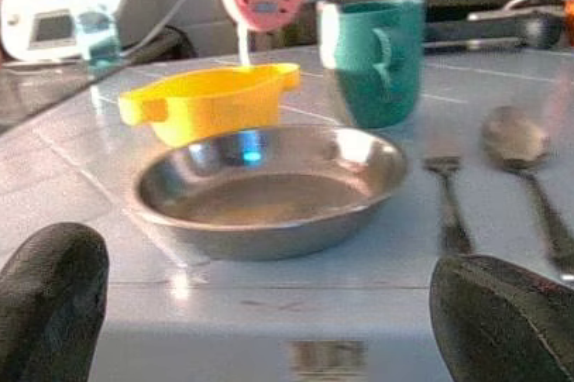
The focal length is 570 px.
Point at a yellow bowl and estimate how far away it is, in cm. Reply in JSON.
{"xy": [191, 106], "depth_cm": 41.6}
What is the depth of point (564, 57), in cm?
64.8
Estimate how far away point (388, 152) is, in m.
0.351
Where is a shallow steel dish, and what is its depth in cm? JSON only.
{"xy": [271, 192], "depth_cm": 37.8}
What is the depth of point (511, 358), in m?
0.078
